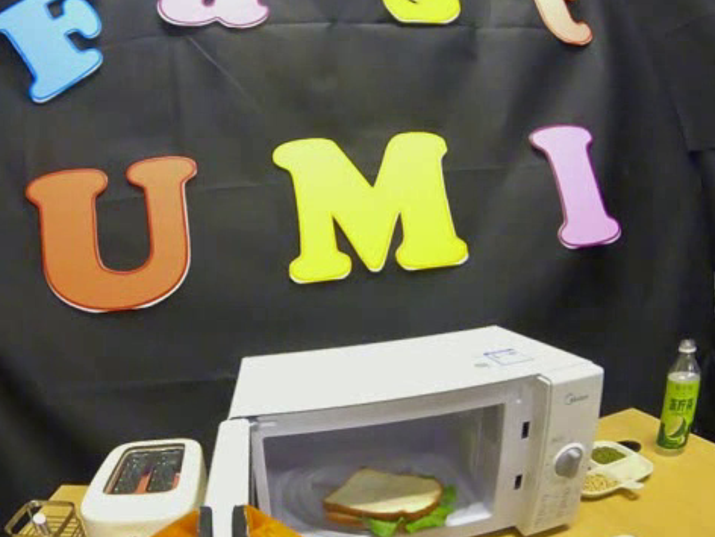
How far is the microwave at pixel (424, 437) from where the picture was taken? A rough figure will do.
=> 608 millimetres
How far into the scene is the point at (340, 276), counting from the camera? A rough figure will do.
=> 835 millimetres
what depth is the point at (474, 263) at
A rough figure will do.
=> 905 millimetres
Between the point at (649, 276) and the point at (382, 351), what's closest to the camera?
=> the point at (382, 351)
